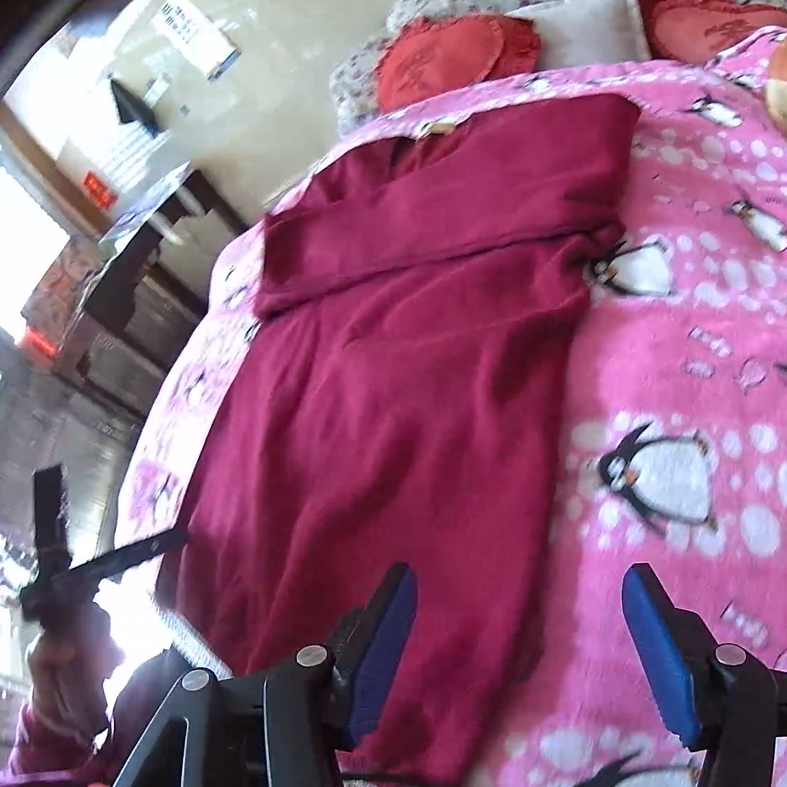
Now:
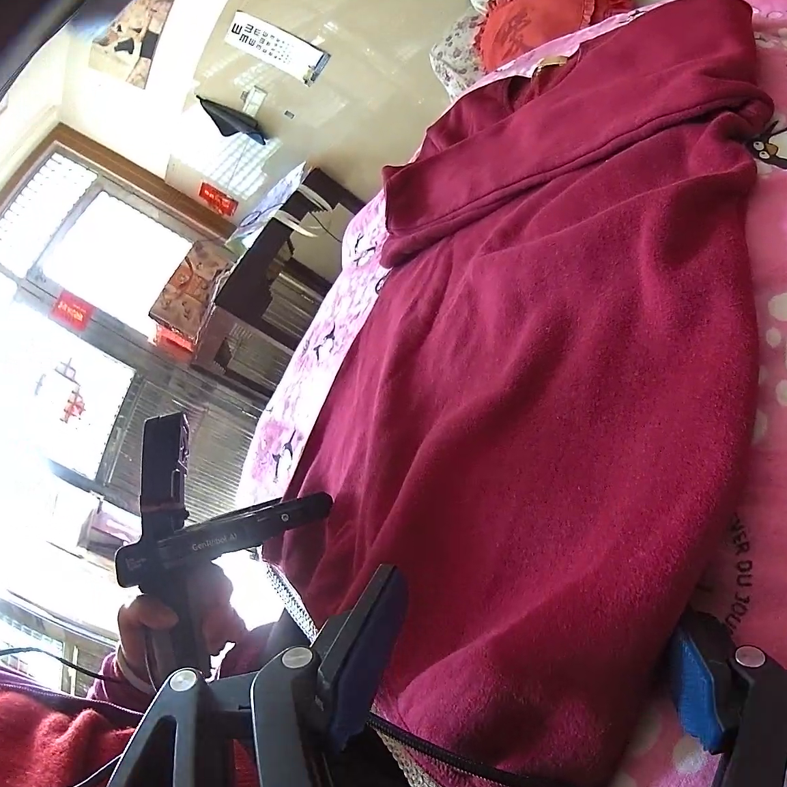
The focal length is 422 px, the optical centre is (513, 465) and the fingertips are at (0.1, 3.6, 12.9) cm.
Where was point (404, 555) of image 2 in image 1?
[299, 616]
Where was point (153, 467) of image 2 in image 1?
[43, 513]
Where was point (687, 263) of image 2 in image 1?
[512, 400]
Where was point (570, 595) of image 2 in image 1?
[435, 654]
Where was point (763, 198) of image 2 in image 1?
[589, 329]
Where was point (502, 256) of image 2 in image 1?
[365, 348]
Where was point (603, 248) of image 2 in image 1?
[448, 371]
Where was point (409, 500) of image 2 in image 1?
[297, 570]
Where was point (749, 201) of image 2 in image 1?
[576, 331]
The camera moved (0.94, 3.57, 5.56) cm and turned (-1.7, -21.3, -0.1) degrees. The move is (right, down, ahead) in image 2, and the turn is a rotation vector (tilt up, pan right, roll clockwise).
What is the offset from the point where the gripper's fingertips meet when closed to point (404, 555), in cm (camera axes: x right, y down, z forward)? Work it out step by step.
Same point in image 1: (299, 616)
Lens distortion: too large to triangulate
Estimated depth: about 17.2 cm
Right of the camera: about -4.6 cm
Down from the camera: about 3.8 cm
From the fingertips = (right, down, depth) - fingertips = (-4.6, 3.8, 17.2) - (0.1, 3.6, 12.9) = (-4.7, 0.2, 4.3) cm
Would the fingertips close on that exact spot? no
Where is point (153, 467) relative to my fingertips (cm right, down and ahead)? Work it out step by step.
Same point in image 1: (43, 513)
Lens distortion: too large to triangulate
Estimated depth: about 19.9 cm
Right of the camera: about -23.3 cm
Down from the camera: about 0.1 cm
From the fingertips = (right, down, depth) - fingertips = (-23.3, 0.1, 19.9) - (0.1, 3.6, 12.9) = (-23.4, -3.5, 7.0) cm
Would the fingertips close on that exact spot? no
